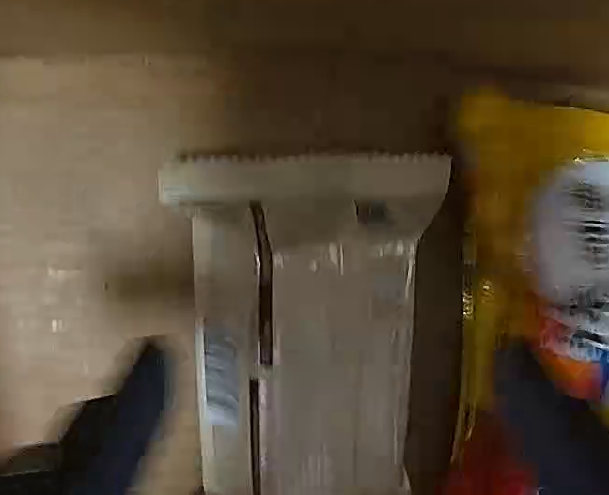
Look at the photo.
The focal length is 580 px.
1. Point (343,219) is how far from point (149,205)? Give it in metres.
0.057 metres
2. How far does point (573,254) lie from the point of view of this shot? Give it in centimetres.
15.3 centimetres
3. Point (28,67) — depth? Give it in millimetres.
150 millimetres
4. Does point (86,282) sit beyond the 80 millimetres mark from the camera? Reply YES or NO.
YES
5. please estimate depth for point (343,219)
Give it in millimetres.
150 millimetres
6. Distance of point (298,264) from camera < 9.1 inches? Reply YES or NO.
YES
